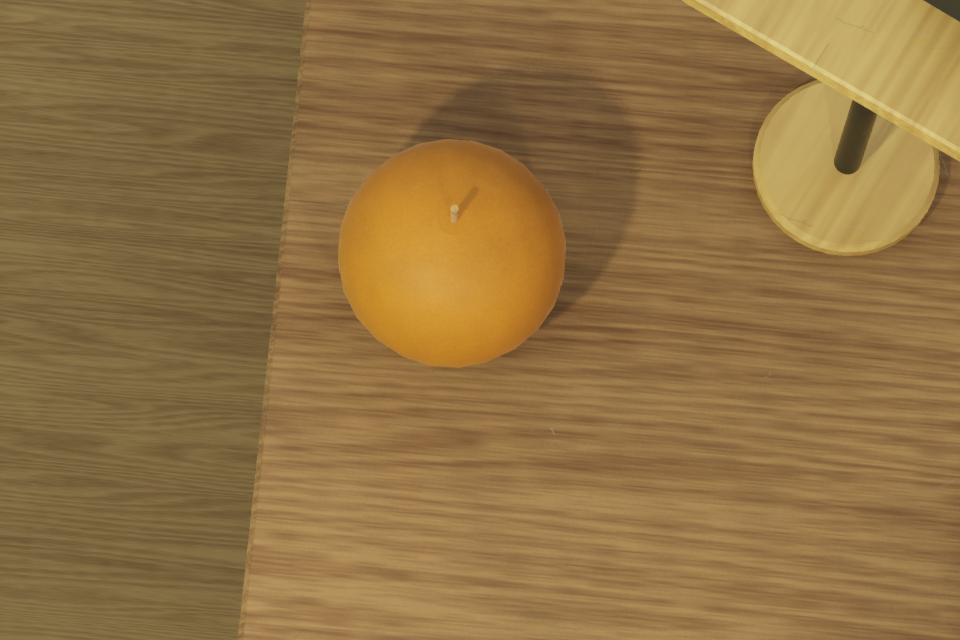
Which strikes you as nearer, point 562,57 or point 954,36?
point 954,36

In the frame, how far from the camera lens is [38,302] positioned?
6.742 feet

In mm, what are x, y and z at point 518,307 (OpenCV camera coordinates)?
(12, -4, 1321)

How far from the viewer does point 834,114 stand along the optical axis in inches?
54.73

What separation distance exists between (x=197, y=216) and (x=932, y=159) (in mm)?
744

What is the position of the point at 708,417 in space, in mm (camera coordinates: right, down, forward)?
(75, 32, 1365)

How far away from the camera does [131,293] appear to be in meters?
2.057

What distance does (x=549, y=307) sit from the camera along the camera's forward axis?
1.337 m

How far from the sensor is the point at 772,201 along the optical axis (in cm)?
138.0

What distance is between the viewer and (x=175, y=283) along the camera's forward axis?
2060 millimetres

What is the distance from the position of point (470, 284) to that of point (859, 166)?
0.500 ft

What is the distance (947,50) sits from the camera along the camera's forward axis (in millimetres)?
1211

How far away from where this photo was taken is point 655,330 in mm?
1374

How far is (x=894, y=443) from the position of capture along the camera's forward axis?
136.4 cm

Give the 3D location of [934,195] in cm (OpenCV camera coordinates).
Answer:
(15.1, -4.1, 138.4)

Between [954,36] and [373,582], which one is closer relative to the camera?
[954,36]

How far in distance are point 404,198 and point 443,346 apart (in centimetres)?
4.9

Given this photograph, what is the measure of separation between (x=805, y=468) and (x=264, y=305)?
73.0cm

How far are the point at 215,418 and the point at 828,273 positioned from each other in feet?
2.312

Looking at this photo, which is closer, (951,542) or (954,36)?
(954,36)

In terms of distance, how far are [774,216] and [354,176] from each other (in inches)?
5.52
